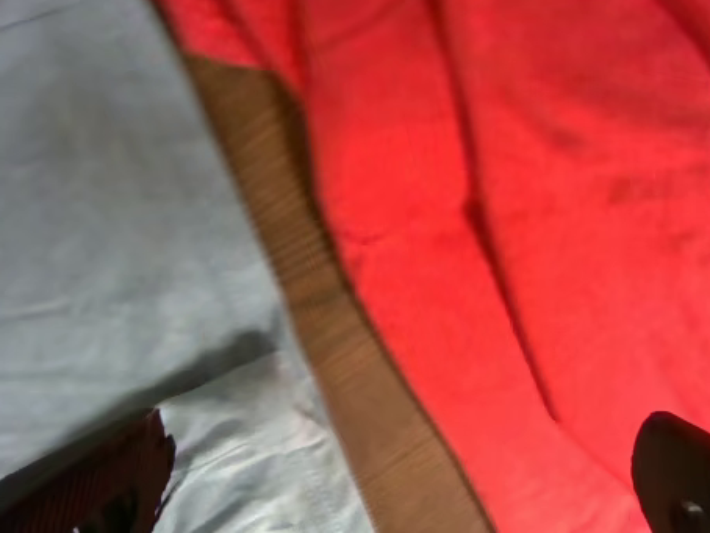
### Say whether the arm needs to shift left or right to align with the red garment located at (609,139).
Right

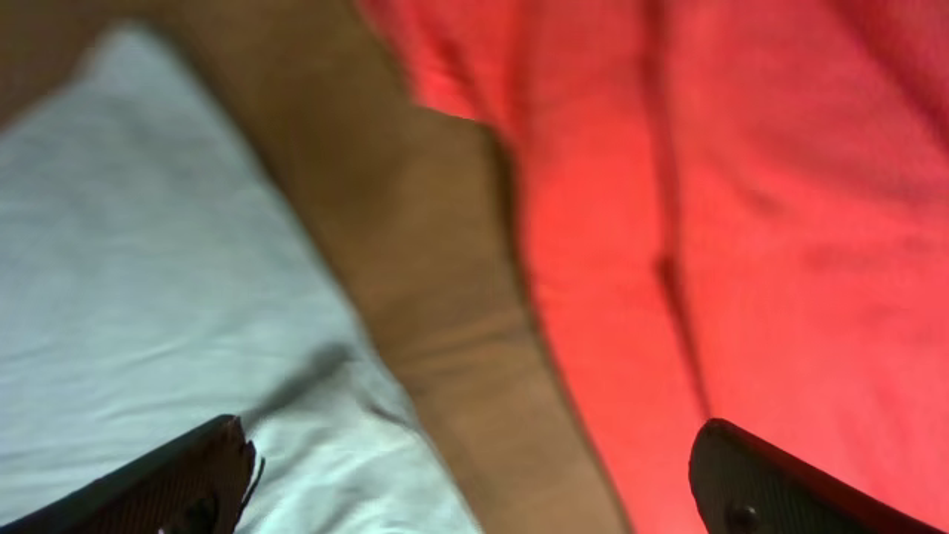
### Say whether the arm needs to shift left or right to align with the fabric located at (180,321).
Left

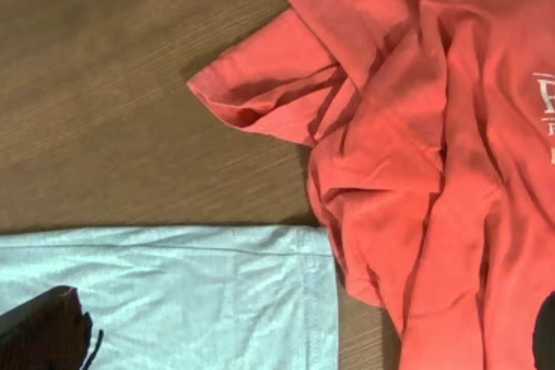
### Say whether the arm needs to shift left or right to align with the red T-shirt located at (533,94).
Right

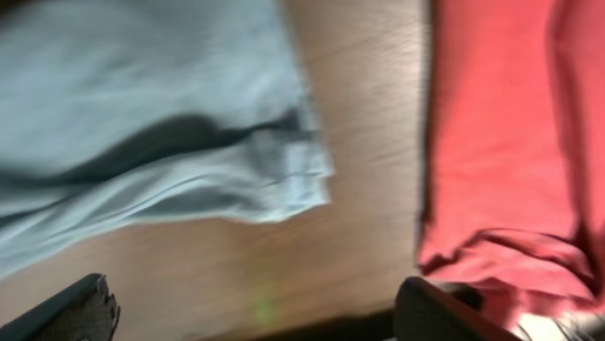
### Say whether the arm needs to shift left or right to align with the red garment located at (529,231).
Right

